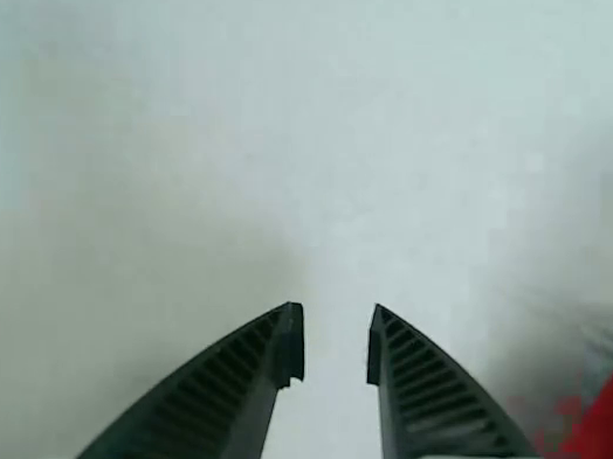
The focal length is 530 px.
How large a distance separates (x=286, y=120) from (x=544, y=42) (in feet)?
0.34

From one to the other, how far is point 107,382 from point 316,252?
0.07 metres

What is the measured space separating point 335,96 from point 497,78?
60mm

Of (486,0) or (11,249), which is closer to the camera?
(11,249)

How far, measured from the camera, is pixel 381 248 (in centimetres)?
17.3

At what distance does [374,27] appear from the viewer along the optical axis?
193 millimetres

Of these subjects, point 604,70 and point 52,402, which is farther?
point 604,70

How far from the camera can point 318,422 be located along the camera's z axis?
0.519ft

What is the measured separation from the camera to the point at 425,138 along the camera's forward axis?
184mm

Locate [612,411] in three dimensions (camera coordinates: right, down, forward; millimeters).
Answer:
(78, 46, 130)

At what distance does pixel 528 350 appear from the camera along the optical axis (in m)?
0.17

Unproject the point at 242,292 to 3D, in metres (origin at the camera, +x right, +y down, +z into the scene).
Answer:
(-0.020, 0.020, 0.167)

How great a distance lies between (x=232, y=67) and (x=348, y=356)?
0.346 ft

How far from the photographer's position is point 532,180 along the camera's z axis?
0.18 m

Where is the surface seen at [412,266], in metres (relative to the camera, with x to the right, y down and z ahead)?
(0.035, 0.012, 0.172)

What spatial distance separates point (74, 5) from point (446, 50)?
131 mm

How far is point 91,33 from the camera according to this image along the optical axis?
0.18 meters

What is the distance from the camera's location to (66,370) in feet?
0.52

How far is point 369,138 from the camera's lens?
18.2 centimetres

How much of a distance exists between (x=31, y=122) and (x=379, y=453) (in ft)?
0.50

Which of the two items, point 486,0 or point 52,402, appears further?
point 486,0
